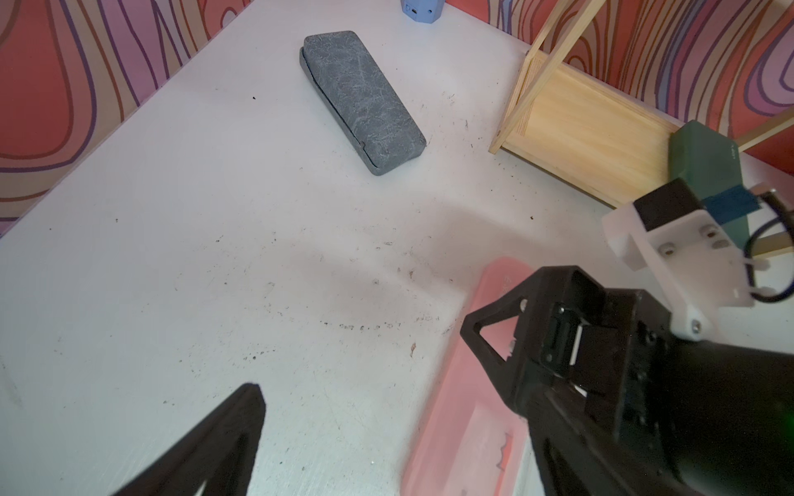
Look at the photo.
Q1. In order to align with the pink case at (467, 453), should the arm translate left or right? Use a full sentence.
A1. Compared with the jaws, the pink case at (467, 453) is off to the right.

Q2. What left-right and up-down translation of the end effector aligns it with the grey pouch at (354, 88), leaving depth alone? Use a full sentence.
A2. Before approaching the grey pouch at (354, 88), the arm must first move 1.8 inches left and 3.7 inches up.

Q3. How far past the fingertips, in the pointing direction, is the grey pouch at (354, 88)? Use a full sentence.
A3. In the gripper's forward direction, the gap from the tips to the grey pouch at (354, 88) measures 10.3 inches.

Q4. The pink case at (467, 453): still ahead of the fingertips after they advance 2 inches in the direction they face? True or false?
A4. true

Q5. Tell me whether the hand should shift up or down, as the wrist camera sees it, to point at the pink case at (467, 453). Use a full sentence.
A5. Judging by the wrist camera, the tool tip reaches alignment with the pink case at (467, 453) by moving down.

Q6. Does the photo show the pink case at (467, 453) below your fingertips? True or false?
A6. True.

